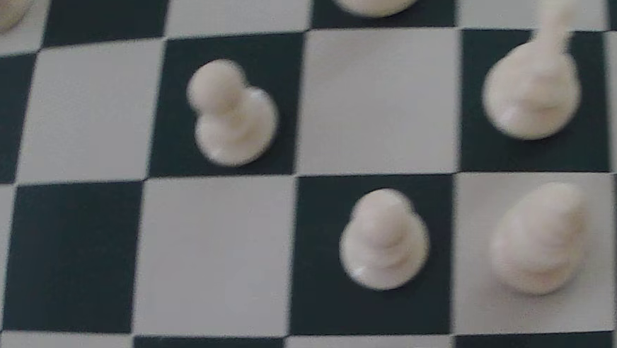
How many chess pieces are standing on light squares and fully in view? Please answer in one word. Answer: One
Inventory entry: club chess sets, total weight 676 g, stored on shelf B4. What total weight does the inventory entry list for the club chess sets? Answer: 676 g
distance from camera to the spot at (499,224) (inches)? Number only. Answer: 7.5
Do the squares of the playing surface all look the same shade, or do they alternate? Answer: They alternate between light and dark squares.
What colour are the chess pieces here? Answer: Creamy white
